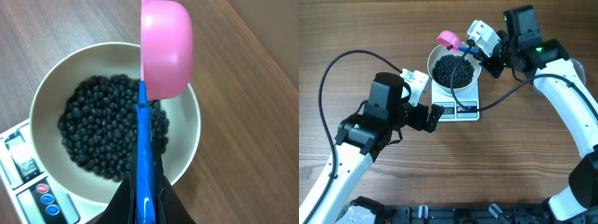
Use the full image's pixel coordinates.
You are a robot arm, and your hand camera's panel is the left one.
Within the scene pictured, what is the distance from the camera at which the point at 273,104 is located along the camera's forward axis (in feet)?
1.15

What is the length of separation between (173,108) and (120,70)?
8.3 centimetres

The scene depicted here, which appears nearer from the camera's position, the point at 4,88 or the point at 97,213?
the point at 97,213

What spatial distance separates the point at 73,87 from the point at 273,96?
12.95 inches

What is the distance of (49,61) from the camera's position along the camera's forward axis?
31.2cm

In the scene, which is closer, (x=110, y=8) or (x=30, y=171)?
(x=30, y=171)

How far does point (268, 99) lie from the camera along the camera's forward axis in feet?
1.16

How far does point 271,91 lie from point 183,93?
0.22 meters

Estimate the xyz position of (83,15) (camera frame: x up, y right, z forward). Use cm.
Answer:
(16.6, -11.3, 34.4)

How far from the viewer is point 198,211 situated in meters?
0.28

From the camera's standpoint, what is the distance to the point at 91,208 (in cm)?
24.4

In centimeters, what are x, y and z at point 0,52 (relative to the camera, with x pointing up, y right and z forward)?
(9.3, -22.8, 30.4)

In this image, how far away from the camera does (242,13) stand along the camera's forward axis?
393mm

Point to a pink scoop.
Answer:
[166,46]

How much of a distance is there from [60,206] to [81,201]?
25 mm

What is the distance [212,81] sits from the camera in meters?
0.34

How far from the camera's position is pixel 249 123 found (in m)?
0.33
